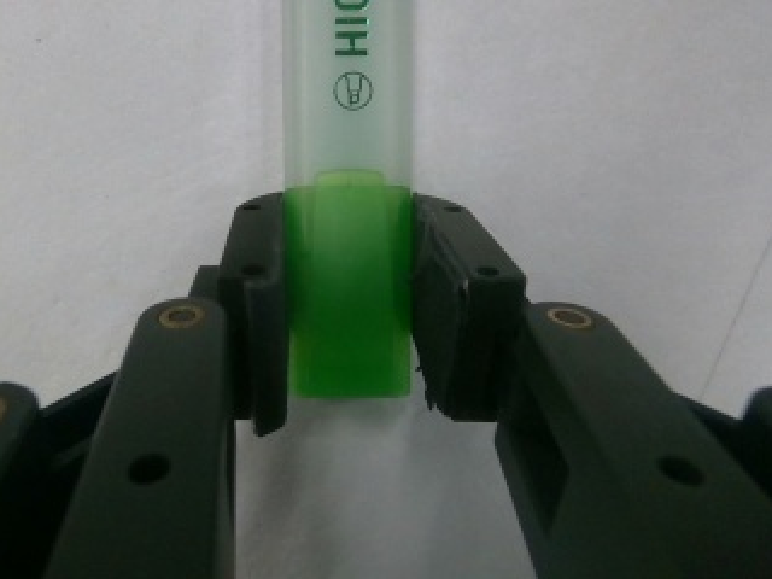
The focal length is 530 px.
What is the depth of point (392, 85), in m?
0.096
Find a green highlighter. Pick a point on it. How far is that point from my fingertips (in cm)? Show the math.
Where the fingertips would meet: at (334, 267), depth ≈ 10.8 cm
Green highlighter: at (348, 34), depth ≈ 9.2 cm
Forward = object depth - fingertip depth = 9.2 - 10.8 = -1.6 cm
Right of the fingertips ≈ 0.2 cm
Down from the fingertips ≈ -4.0 cm
Straight-line distance = sqrt(forward^2 + right^2 + down^2) = sqrt((-1.6)^2 + 0.2^2 + (-4.0)^2) = 4.3 cm
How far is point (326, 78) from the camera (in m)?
0.092
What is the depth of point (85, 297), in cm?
11.3
